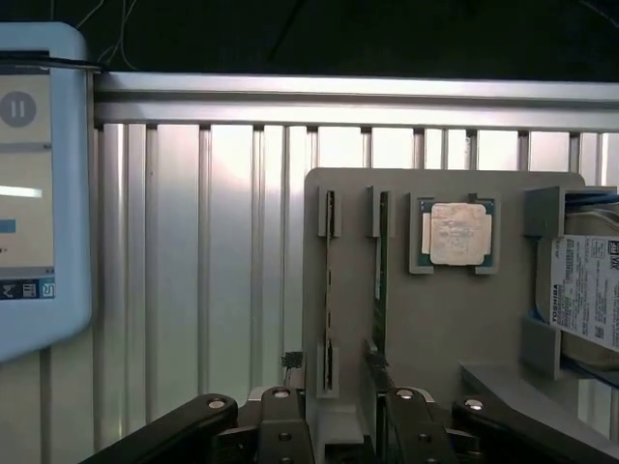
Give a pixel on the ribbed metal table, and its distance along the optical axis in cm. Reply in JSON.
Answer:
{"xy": [213, 271], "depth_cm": 28.4}

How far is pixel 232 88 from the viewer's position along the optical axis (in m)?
0.281

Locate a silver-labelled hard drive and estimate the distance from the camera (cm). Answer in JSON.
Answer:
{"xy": [589, 291], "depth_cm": 22.2}

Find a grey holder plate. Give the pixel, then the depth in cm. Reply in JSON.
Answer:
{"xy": [435, 329], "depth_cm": 27.9}

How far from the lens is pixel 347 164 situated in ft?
0.932

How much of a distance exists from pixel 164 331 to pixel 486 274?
23.8 cm

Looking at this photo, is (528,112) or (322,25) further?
(322,25)

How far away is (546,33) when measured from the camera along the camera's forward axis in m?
1.118

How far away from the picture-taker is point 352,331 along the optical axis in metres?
0.278

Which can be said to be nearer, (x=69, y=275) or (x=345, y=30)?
(x=69, y=275)

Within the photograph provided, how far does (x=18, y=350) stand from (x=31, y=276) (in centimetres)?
4.8

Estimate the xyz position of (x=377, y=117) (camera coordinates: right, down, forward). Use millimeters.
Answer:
(52, -89, 285)

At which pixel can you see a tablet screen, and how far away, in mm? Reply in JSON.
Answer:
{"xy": [39, 192], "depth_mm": 250}

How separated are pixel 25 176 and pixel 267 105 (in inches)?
6.73

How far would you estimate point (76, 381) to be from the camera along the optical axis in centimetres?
28.4

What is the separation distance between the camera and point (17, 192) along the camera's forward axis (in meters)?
0.250

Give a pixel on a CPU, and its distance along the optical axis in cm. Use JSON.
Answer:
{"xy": [456, 233], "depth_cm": 26.6}

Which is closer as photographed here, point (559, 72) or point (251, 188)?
point (251, 188)

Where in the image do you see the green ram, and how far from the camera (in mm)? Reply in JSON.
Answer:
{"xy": [379, 275], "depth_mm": 265}

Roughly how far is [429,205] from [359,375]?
0.133m

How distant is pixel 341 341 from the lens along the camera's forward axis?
0.278m

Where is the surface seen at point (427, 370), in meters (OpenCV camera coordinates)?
(0.087, 0.099, 0.280)

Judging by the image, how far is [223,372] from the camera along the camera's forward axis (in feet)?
0.936
